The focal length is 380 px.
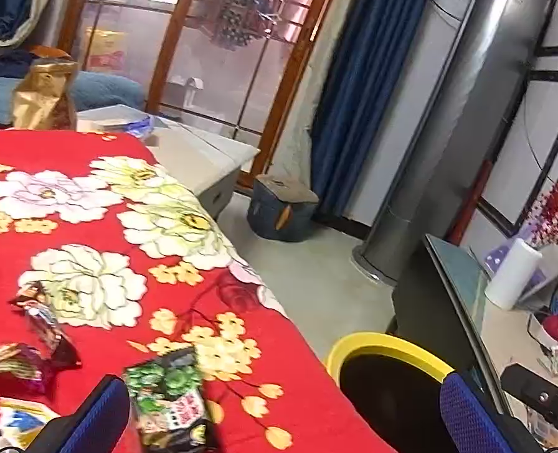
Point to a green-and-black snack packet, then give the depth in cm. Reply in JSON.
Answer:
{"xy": [172, 414], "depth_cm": 19.8}

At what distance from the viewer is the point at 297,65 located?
211.8 cm

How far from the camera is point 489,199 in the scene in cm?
168.5

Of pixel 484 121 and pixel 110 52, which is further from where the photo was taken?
pixel 110 52

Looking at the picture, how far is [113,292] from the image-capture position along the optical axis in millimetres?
294

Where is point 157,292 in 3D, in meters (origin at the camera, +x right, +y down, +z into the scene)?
(-0.103, 0.054, 0.310)

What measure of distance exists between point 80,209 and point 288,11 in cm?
220.2

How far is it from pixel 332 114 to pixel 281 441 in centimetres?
185.7

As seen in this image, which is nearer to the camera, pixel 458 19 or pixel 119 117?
pixel 119 117

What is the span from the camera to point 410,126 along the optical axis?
2019 mm

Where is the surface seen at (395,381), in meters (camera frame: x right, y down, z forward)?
(0.159, 0.207, 0.473)

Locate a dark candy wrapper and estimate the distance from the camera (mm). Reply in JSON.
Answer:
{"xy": [47, 325], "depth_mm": 220}

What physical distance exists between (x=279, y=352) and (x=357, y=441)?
3.83 inches

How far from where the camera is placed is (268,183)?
1.87 meters

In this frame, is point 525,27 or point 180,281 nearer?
point 180,281

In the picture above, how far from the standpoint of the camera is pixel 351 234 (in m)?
2.26

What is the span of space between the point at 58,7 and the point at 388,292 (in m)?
2.74

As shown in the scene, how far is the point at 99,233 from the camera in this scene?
13.83 inches

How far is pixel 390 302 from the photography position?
1721mm
